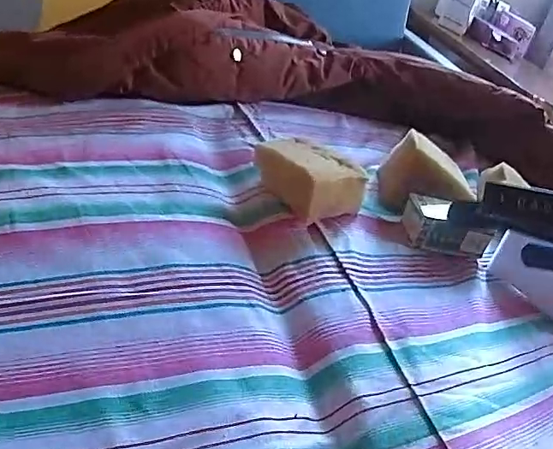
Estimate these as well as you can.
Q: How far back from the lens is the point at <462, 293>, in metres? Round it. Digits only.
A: 0.38
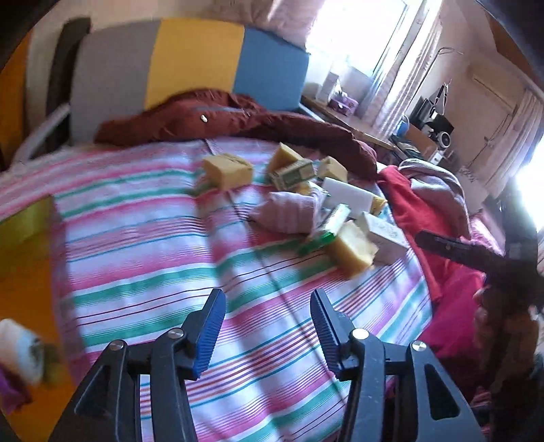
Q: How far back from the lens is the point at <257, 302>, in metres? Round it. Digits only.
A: 0.21
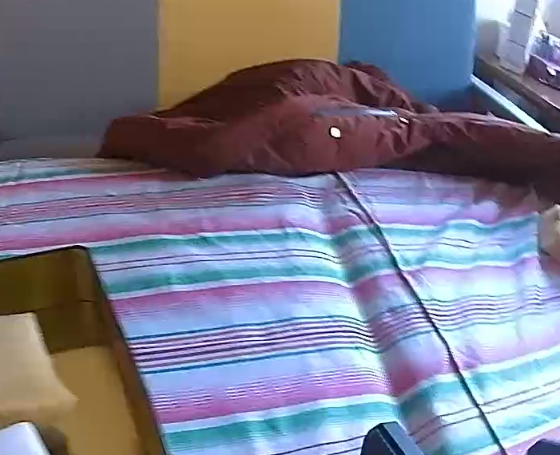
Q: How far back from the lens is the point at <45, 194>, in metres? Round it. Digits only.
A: 0.44
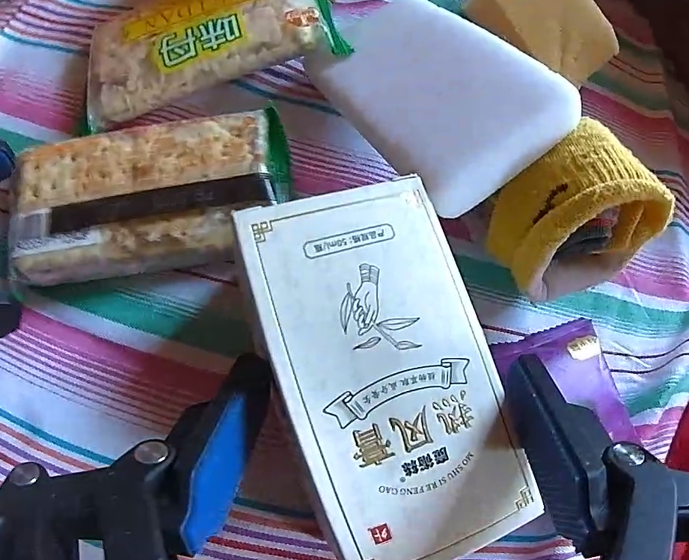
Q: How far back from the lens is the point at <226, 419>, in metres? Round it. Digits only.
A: 0.09
